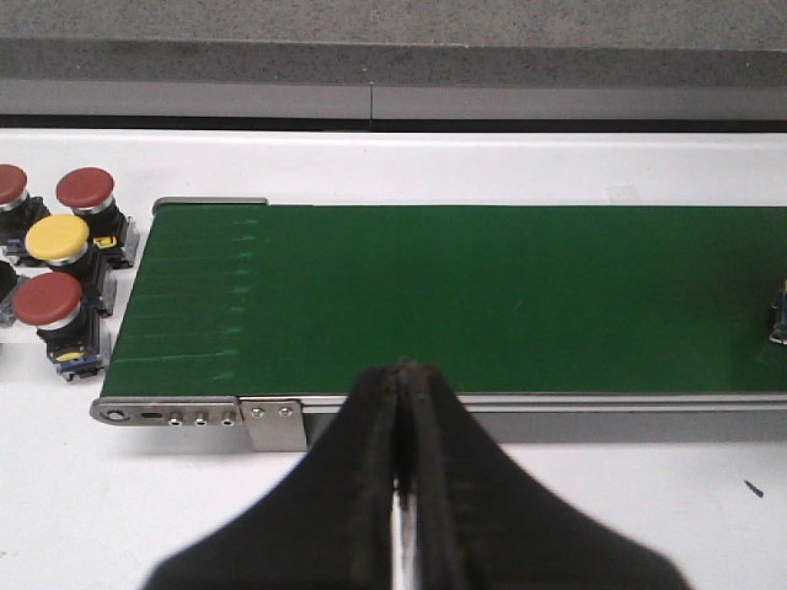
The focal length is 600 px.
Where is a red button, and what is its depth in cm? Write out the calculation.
Pixel: (86, 187)
Opposite edges: (57, 188), (113, 188)
Size in the image = 113 - 57 = 56 px
Physical size ≈ 3.7 cm
Depth = focal length × physical size / size in the image = 600 × 3.7 / 56 = 39.6 cm
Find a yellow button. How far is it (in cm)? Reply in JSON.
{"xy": [58, 236], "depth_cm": 39.2}
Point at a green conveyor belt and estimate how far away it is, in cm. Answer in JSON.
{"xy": [258, 300], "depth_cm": 37.5}
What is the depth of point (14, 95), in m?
0.544
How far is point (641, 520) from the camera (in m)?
0.367
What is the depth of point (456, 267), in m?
0.397
